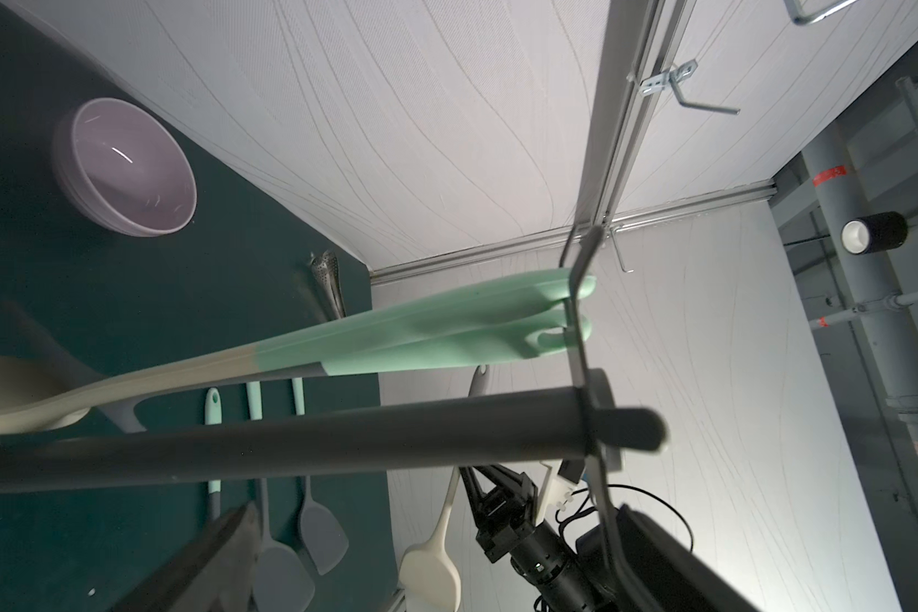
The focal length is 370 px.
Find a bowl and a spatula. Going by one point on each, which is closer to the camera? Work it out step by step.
Bowl: pixel (122, 169), depth: about 36.5 cm
Spatula: pixel (321, 531), depth: about 58.1 cm
Comparison: 36.5 < 58.1
Closer to the camera: bowl
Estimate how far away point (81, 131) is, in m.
0.324
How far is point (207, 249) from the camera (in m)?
0.483
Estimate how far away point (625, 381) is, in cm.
83.0
